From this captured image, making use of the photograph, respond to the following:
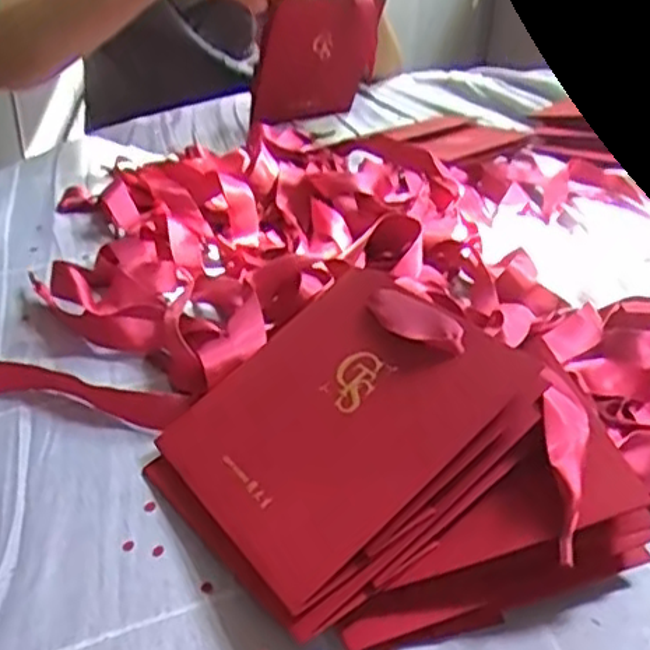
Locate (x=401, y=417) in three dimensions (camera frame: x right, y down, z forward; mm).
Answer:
(33, 39, 337)

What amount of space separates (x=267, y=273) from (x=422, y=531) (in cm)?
23.8

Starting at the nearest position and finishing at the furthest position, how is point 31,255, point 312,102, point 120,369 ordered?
point 120,369 → point 31,255 → point 312,102

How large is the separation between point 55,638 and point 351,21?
2.449ft

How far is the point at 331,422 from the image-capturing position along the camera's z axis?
0.36m

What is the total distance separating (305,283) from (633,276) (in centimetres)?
30.4

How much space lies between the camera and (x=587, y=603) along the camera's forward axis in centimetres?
33.4

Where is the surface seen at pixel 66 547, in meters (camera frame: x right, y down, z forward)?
(-0.115, 0.099, 0.352)

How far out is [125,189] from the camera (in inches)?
25.48

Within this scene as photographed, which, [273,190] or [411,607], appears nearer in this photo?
[411,607]

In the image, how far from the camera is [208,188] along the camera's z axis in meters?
0.66

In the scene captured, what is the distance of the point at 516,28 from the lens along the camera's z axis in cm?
206.4

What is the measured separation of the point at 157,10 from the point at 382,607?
86.7 cm

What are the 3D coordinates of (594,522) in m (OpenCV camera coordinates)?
(0.107, 0.078, 0.312)

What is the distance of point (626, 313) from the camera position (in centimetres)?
47.7

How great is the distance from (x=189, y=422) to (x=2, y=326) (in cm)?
18.1

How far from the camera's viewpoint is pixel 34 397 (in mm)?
448

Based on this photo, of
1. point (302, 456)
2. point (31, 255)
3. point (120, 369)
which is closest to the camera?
point (302, 456)

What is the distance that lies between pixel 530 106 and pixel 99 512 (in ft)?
2.50

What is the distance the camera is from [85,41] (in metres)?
1.14

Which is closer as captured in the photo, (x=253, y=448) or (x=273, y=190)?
(x=253, y=448)

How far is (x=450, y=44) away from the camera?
2.05m

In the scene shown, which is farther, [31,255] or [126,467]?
[31,255]
